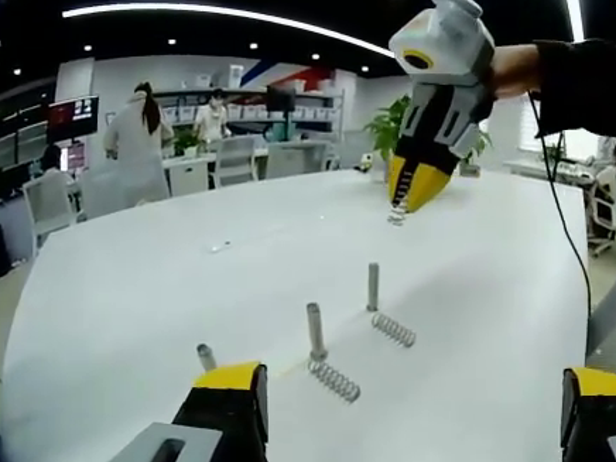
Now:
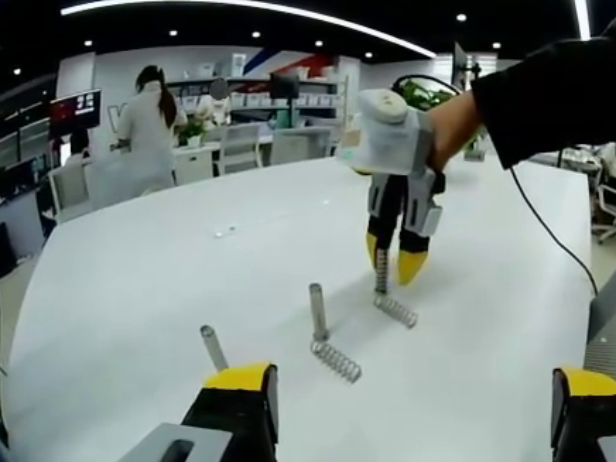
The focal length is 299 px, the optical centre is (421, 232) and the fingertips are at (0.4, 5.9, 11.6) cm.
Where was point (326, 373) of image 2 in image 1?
[324, 392]
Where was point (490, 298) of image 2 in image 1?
[488, 315]
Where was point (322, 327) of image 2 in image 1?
[320, 346]
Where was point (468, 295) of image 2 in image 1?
[466, 311]
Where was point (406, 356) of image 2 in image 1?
[404, 375]
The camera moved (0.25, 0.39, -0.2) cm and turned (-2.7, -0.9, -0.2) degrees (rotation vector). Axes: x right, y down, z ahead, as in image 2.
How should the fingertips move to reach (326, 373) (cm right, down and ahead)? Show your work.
In image 1: (324, 392)
Lens distortion: too large to triangulate
Depth ≈ 22.4 cm
Right of the camera ≈ -8.0 cm
Down from the camera ≈ 11.8 cm
Offset = (right, down, depth) - fingertips = (-8.0, 11.8, 22.4) - (0.4, 5.9, 11.6) = (-8.4, 5.9, 10.8) cm
Is that point where the fingertips would close? no
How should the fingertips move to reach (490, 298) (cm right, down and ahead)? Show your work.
In image 1: (488, 315)
Lens distortion: small
Without the rotation = (488, 315) rotated by (2.7, 0.9, 0.2) degrees = (492, 301)
Disparity in y = 301 - 298 = 3 px, too small to triangulate
Depth ≈ 35.4 cm
Right of the camera ≈ 8.5 cm
Down from the camera ≈ 8.1 cm
Offset = (right, down, depth) - fingertips = (8.5, 8.1, 35.4) - (0.4, 5.9, 11.6) = (8.1, 2.2, 23.8) cm
Is that point where the fingertips would close? no
